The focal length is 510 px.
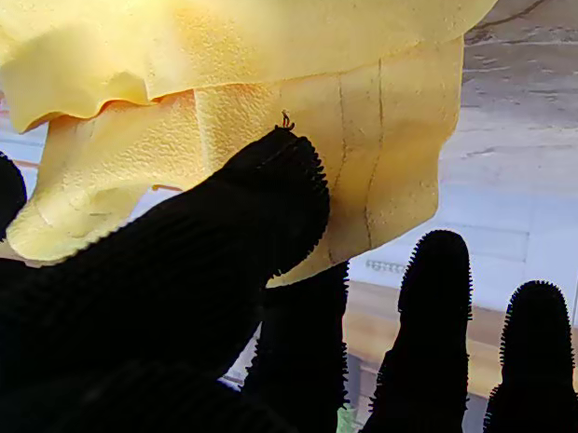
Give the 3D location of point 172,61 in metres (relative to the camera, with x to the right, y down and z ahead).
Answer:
(-0.026, -0.036, 0.125)

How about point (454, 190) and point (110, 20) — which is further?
point (454, 190)

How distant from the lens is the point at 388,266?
21.09 inches

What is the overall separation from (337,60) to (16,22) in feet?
0.282

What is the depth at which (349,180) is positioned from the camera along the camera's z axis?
0.122 m

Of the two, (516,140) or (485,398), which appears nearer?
(516,140)

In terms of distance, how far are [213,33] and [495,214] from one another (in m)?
0.407

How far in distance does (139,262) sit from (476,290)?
44.9 centimetres

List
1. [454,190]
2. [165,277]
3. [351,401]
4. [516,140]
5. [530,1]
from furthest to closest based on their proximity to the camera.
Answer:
1. [351,401]
2. [454,190]
3. [516,140]
4. [530,1]
5. [165,277]

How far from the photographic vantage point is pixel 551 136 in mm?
218

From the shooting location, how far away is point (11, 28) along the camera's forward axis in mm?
145

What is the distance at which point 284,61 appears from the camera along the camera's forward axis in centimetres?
11.2

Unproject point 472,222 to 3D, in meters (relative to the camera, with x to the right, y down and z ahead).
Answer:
(0.179, 0.006, 0.475)

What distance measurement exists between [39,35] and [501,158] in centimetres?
24.9

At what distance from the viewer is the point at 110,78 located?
14.2cm

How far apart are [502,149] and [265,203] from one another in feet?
0.755

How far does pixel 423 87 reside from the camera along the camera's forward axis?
109mm

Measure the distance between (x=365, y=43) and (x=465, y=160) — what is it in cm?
25.3

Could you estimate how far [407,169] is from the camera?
12.0cm

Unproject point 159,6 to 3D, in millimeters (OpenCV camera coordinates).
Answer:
(-27, -45, 116)

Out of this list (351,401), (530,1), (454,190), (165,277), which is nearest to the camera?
(165,277)

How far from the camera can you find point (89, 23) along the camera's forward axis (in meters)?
0.132

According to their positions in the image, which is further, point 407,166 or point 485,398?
point 485,398
